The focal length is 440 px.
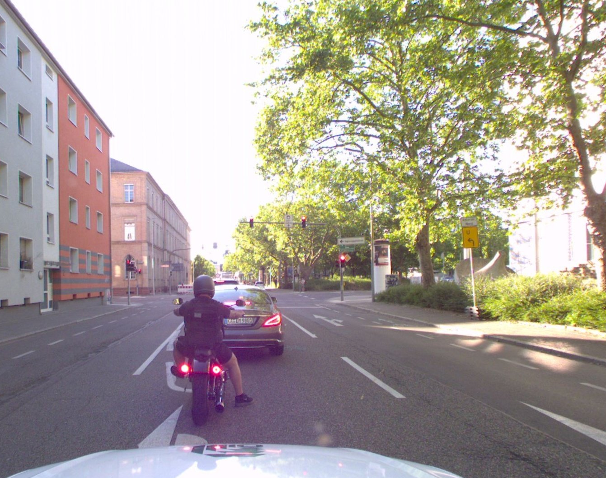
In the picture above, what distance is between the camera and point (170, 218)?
2551 inches

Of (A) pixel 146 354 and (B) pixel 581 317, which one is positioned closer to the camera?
(A) pixel 146 354

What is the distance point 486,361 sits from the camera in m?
8.70

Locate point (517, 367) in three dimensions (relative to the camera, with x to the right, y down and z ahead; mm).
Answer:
(3550, 2217, 8165)

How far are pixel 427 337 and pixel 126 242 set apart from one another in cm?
4085

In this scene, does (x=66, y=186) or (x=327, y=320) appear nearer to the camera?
(x=327, y=320)

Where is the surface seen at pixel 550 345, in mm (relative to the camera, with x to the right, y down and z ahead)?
(5154, 2316, 10439)

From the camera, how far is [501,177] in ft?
64.4

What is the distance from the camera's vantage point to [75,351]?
918 centimetres

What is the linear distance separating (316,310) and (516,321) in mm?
9638

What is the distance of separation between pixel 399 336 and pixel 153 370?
708cm

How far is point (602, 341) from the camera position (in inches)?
426

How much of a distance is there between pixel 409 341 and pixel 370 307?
11951 mm

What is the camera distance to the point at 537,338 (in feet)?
37.5

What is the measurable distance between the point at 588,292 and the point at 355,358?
7.60 m

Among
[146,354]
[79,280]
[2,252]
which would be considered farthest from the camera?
[79,280]

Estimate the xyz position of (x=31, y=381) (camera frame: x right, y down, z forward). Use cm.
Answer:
(-445, 230, 632)

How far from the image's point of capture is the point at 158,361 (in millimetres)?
7917

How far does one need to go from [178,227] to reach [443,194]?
59153 mm

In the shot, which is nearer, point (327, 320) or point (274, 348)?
point (274, 348)

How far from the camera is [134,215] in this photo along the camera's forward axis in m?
46.4

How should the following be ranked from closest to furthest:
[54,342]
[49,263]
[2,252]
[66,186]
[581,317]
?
[54,342], [581,317], [2,252], [49,263], [66,186]

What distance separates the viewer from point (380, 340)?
1114 cm
